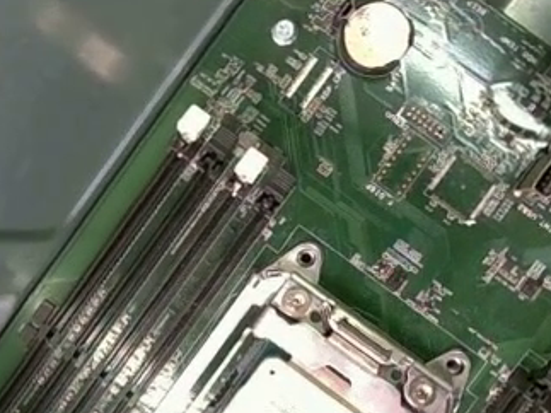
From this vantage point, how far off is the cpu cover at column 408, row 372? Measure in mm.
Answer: I'd estimate 201 millimeters.
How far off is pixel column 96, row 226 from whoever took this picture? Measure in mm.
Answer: 208 millimeters from the camera.
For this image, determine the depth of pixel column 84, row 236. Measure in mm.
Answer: 208 millimeters, roughly.
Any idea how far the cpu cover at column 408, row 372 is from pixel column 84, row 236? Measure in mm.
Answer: Around 107 millimeters.
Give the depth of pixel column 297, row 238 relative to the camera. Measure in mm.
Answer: It's roughly 208 millimeters from the lens.
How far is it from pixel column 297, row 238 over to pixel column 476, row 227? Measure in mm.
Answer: Estimated: 55 millimeters.
